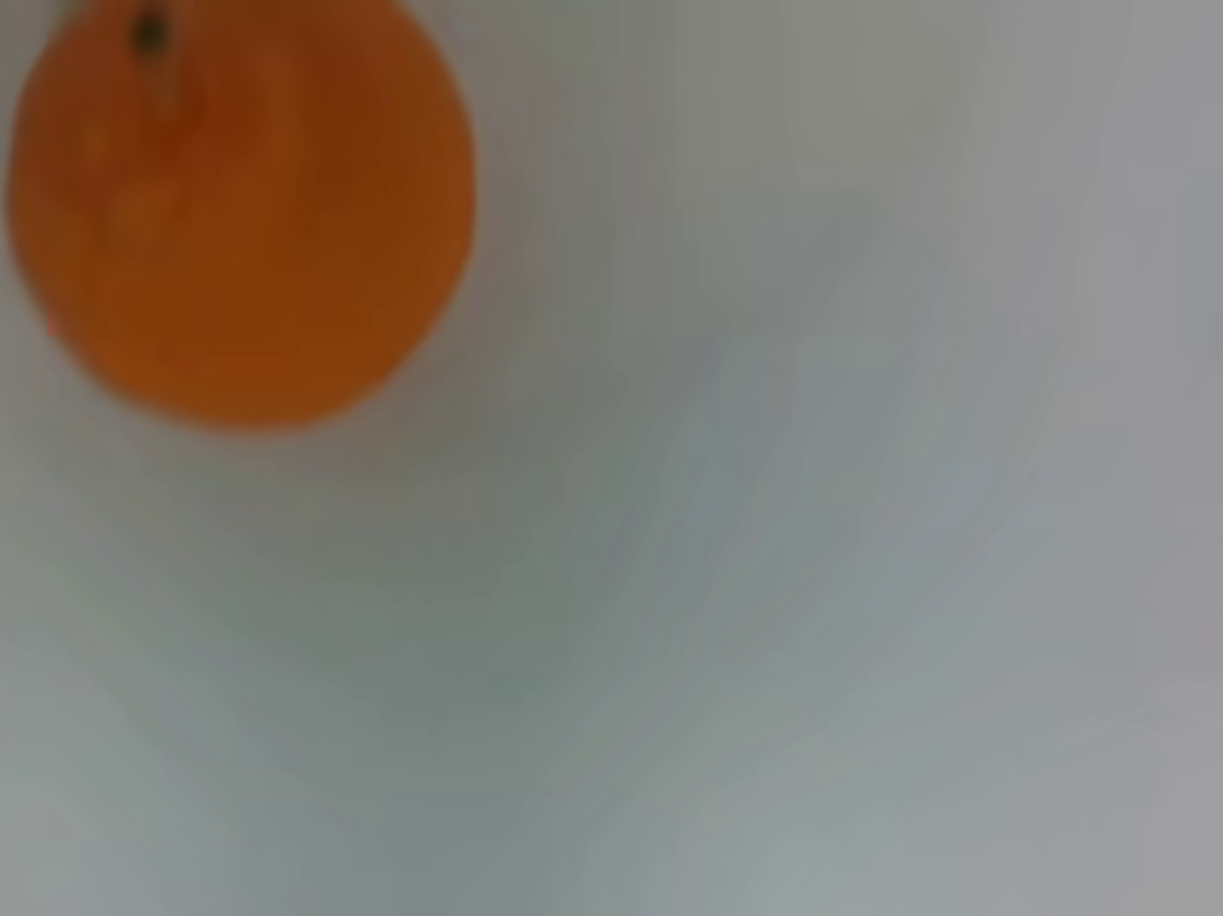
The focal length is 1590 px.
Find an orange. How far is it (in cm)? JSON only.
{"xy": [242, 211], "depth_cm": 29.4}
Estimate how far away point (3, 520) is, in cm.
34.1
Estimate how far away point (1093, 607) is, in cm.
33.9
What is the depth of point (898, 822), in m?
0.342
